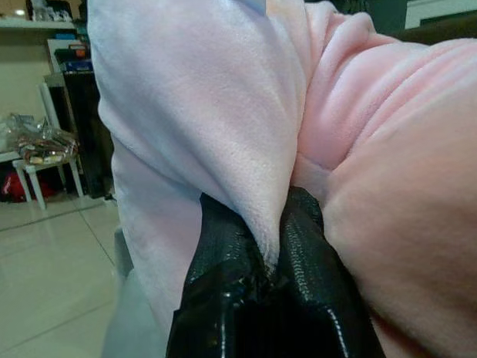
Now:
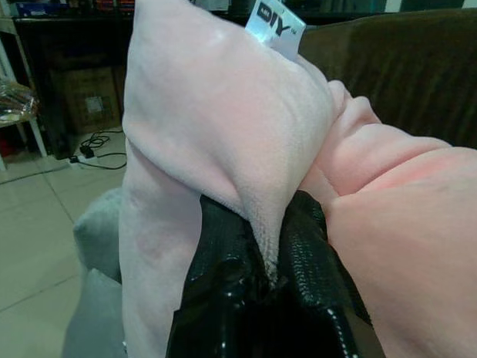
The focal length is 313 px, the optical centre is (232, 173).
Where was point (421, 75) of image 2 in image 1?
hidden
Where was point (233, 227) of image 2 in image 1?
on the gripper
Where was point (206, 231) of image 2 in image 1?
on the gripper
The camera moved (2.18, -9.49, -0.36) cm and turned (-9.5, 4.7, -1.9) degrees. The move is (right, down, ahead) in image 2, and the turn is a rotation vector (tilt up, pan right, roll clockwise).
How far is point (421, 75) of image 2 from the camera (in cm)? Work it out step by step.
Match in image 1: hidden, so can't triangulate
Depth by eye ~ 58.6 cm
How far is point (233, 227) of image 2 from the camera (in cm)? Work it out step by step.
Match in image 1: it moves with the camera, so can't triangulate
Depth by eye ~ 6.8 cm
